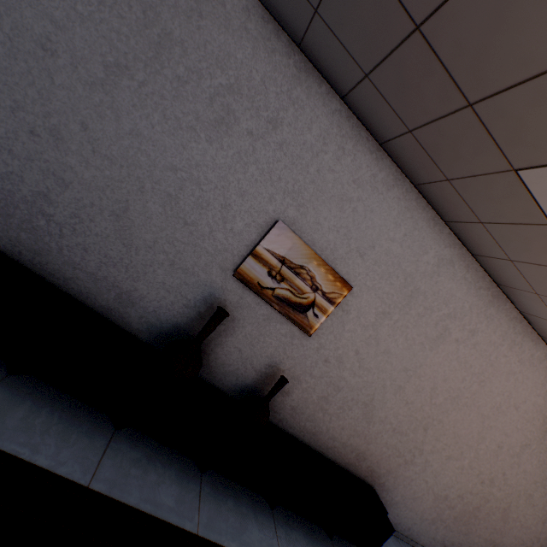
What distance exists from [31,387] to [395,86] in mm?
3050

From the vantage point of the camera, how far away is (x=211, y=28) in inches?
78.2

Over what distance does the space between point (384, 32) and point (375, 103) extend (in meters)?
0.52

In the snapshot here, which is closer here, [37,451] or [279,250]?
[37,451]

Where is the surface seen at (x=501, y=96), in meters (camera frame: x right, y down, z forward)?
(1.15, -0.90, 1.38)

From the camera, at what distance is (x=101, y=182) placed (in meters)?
2.05

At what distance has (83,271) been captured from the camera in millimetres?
2150

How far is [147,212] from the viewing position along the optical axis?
7.06ft

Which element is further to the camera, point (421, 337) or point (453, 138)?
point (421, 337)

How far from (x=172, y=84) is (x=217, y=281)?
5.01 feet

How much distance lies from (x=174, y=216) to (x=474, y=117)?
2.09 meters

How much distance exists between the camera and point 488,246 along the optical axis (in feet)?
8.18

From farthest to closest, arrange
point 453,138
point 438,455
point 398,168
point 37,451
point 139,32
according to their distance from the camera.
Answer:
point 438,455 → point 398,168 → point 139,32 → point 453,138 → point 37,451

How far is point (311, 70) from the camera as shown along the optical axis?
7.13ft

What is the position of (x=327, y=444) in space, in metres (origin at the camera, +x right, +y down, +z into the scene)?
(0.59, 1.85, 2.96)

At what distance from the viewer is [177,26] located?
76.5 inches

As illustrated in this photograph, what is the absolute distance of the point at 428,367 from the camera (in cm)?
302

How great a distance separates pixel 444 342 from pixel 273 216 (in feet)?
7.62

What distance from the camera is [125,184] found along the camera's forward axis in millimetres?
2082

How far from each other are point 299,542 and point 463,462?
97.6 inches

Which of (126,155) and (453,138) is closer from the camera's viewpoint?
(453,138)

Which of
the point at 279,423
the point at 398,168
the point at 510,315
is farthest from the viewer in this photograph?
the point at 510,315

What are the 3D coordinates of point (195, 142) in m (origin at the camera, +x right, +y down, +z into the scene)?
(-0.61, -1.02, 2.12)
